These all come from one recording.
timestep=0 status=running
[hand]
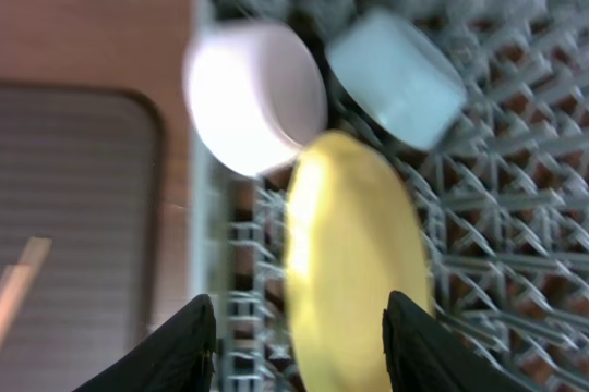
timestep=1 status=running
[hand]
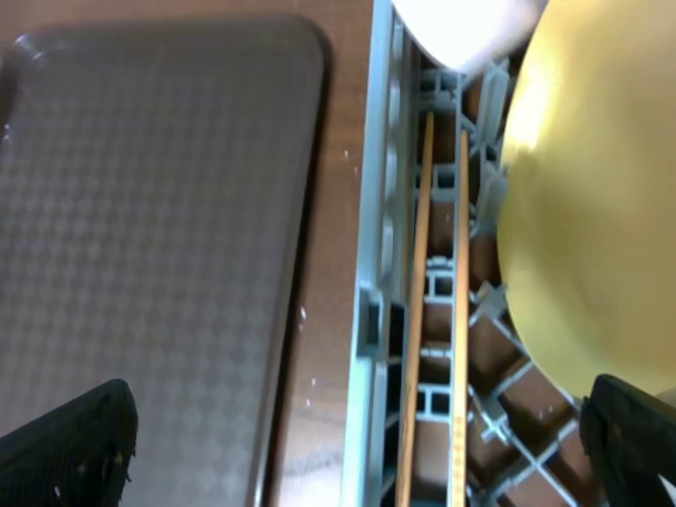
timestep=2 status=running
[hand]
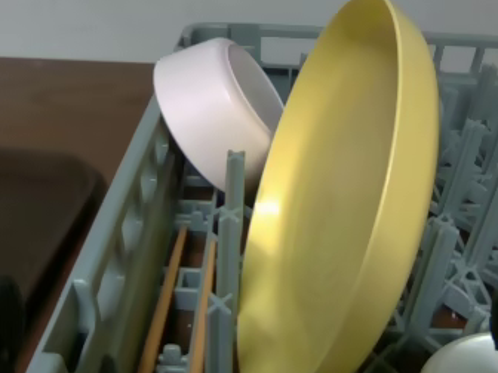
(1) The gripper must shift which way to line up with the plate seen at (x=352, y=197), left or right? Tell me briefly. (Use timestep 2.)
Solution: Hmm, right.
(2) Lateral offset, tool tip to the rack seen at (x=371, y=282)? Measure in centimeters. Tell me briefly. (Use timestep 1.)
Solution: Something like 0.8 cm to the right.
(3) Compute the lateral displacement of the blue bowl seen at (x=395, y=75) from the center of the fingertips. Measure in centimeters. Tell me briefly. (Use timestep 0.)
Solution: Roughly 7.9 cm to the right.
